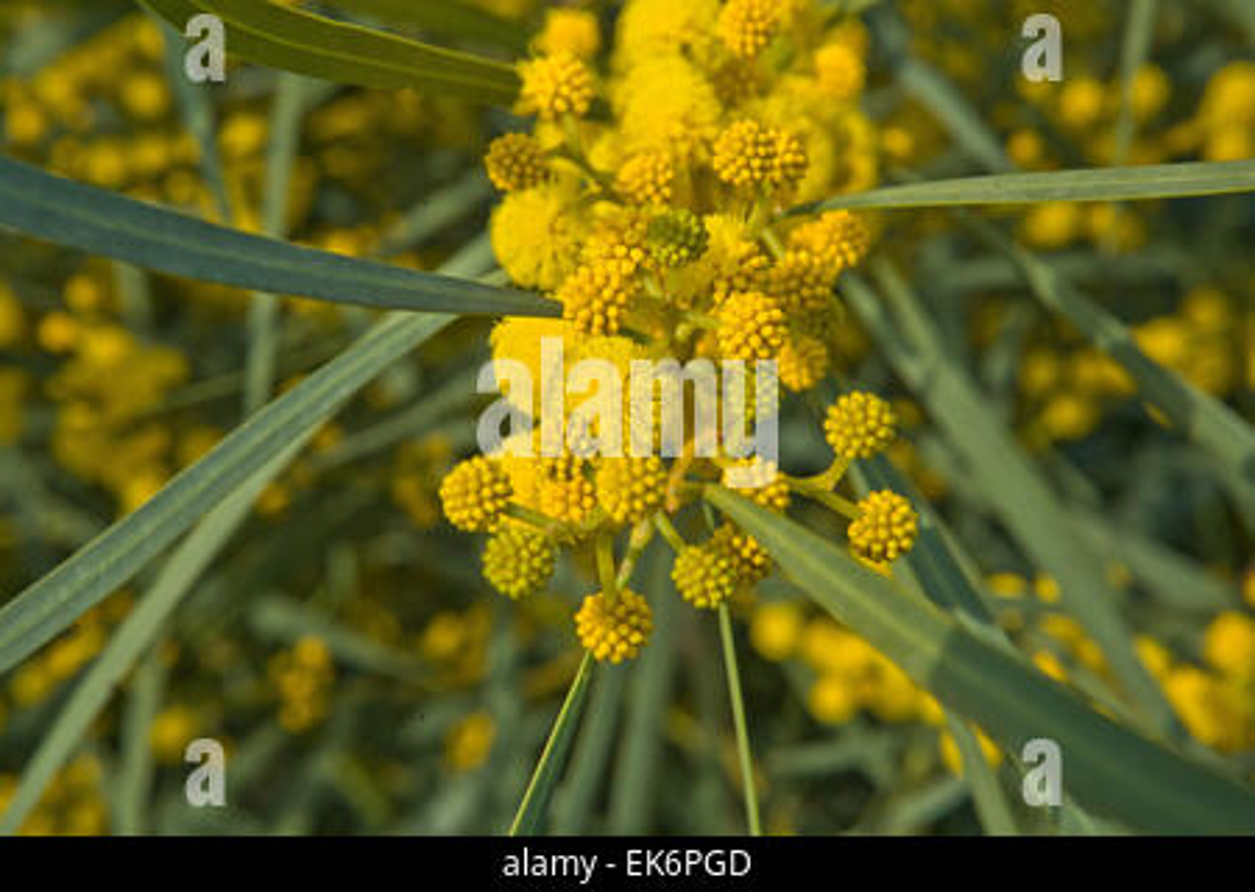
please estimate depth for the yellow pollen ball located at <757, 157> 9.5 cm
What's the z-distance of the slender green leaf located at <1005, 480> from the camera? 12.2 cm
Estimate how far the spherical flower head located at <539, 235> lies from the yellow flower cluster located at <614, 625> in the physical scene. 2.7 cm
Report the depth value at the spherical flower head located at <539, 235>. 9.9 cm
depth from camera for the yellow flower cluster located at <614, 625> 9.3 cm
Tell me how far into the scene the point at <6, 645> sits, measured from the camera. 8.8 cm
